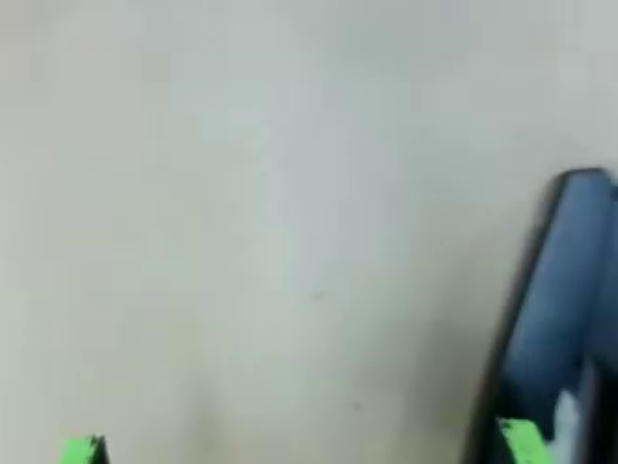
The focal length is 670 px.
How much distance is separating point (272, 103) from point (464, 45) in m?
0.065

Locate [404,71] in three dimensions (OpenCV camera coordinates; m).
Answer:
(0.031, -0.051, 0.212)

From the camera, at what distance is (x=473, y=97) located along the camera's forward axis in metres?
0.209

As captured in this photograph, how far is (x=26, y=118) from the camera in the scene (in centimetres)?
22.5

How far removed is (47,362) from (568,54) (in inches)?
8.06

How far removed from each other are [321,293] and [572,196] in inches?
3.25

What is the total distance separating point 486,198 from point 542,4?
68 mm

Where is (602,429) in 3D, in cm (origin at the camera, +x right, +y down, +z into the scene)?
(8.6, 5.6, 17.9)

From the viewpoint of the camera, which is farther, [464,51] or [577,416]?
[464,51]

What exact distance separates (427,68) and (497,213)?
0.167 ft

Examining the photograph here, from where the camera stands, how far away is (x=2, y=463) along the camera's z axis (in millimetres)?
224

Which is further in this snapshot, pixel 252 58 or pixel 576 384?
pixel 252 58

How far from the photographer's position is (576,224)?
0.581ft

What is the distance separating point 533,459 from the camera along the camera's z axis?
11.8 centimetres

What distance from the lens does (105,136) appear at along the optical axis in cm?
22.2

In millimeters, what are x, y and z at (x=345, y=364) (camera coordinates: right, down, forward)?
(12, 42, 212)

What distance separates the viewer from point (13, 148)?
0.740ft

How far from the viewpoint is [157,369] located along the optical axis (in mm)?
218

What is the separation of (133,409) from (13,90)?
122mm

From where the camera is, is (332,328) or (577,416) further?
(332,328)

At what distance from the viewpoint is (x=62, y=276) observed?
0.729ft
